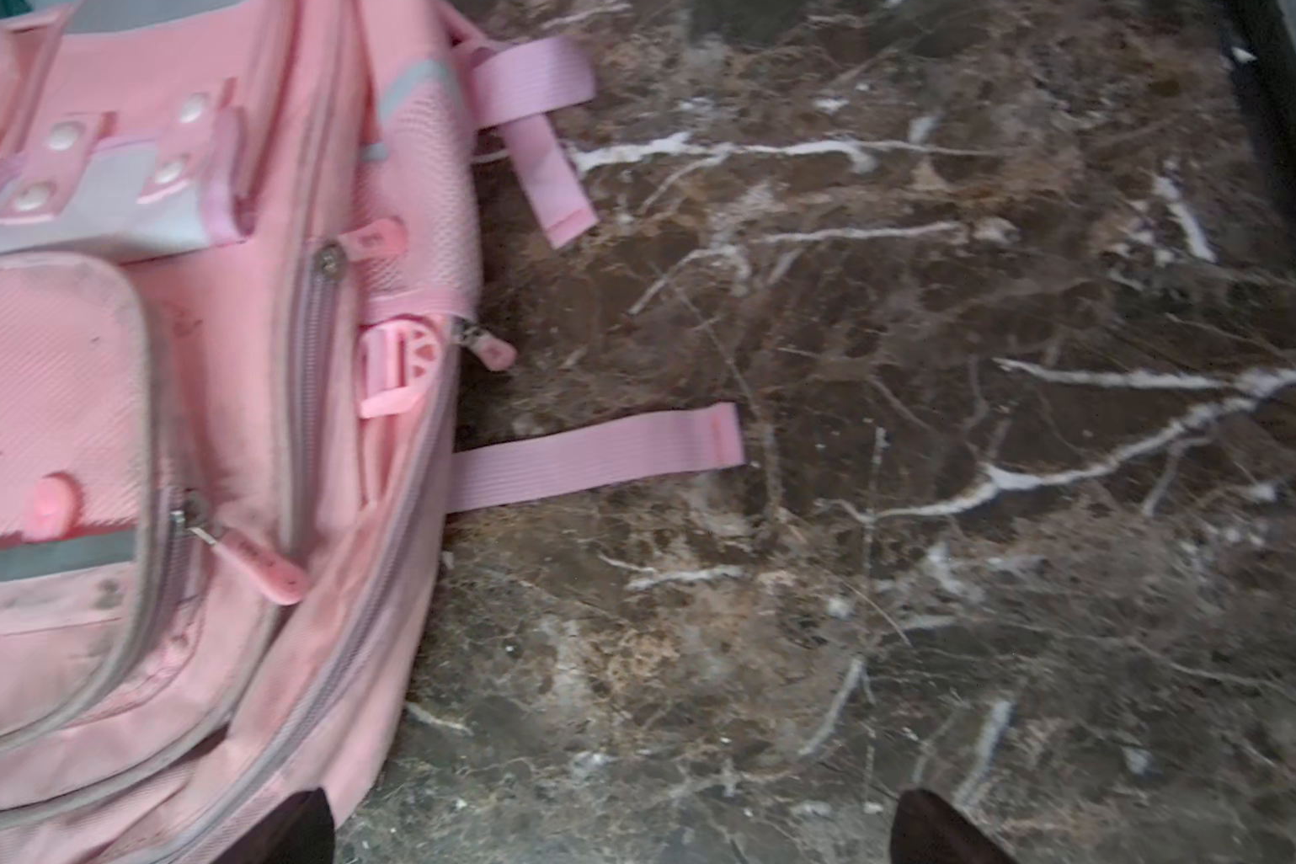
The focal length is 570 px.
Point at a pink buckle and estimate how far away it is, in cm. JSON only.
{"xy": [397, 372], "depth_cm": 21.5}
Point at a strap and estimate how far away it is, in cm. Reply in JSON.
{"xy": [638, 446], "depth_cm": 24.3}
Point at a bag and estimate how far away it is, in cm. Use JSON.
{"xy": [144, 218], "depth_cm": 20.7}
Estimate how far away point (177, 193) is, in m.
0.205
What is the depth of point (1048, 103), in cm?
25.1
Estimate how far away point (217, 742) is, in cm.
18.8
